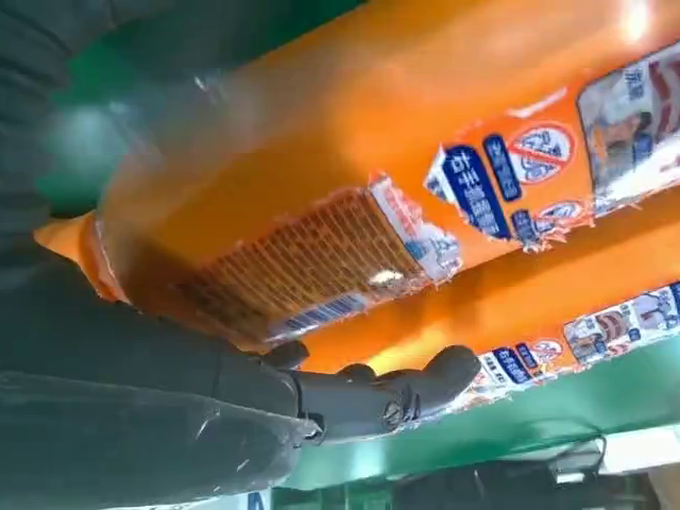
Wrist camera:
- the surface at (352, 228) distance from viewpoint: 11.4 centimetres
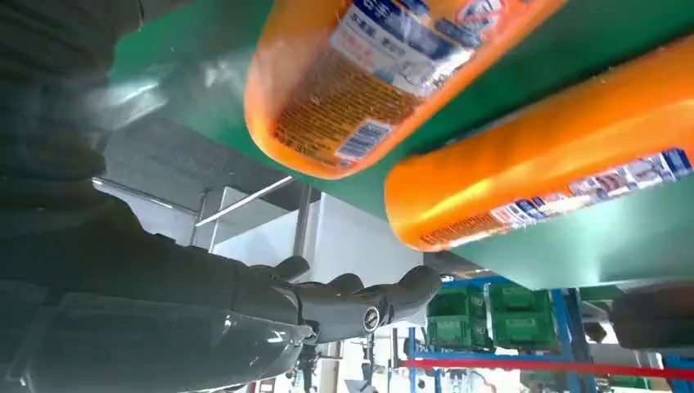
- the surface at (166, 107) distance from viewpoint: 26.0 centimetres
